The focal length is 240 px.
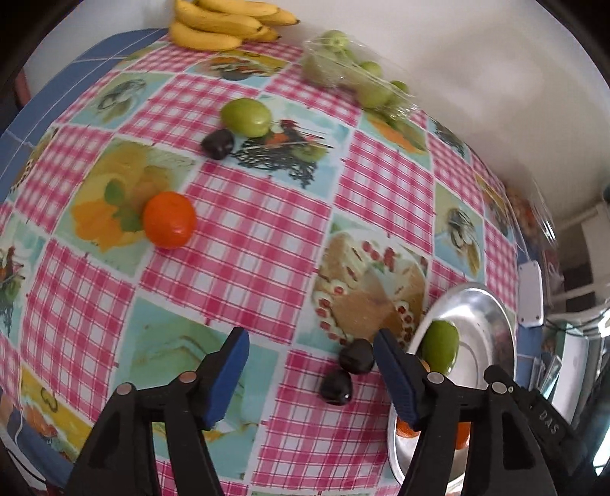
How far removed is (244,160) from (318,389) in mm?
205

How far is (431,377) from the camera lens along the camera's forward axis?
71mm

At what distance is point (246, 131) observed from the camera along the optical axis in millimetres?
181

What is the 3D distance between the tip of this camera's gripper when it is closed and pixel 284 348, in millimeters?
45

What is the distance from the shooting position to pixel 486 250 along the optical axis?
0.28 metres

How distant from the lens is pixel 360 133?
0.812 feet

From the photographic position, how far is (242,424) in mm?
138

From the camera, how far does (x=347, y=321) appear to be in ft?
0.60

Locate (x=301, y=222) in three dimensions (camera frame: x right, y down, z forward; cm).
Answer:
(-0.6, -3.8, 19.3)

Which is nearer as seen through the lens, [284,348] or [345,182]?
[284,348]

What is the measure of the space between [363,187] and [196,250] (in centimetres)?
17.0

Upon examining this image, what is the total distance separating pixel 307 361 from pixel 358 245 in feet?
0.35

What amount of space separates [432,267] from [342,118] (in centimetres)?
20.5

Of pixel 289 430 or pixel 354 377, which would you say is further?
pixel 354 377

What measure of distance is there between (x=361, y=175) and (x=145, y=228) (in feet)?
0.68

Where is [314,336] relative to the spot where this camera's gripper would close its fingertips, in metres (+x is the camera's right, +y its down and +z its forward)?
(0.004, 0.017, 0.043)

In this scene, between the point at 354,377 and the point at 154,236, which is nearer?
the point at 154,236

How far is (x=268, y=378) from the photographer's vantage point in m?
0.15

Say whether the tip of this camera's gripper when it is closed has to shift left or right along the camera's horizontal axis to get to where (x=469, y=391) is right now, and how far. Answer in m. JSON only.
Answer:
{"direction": "right", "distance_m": 0.061}

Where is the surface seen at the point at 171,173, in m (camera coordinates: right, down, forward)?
(-0.121, -0.084, 0.167)

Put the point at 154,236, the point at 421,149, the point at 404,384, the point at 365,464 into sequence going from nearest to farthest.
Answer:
the point at 404,384 < the point at 154,236 < the point at 365,464 < the point at 421,149

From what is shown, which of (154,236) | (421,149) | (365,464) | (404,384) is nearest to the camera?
(404,384)

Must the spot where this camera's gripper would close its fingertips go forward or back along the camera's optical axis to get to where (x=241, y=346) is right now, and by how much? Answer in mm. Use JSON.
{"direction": "back", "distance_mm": 33}

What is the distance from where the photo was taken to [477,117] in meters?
0.30

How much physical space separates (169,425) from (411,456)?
0.24m

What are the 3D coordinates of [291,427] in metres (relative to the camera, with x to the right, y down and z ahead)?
(-0.013, 0.121, 0.148)

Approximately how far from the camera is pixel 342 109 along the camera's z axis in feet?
0.82
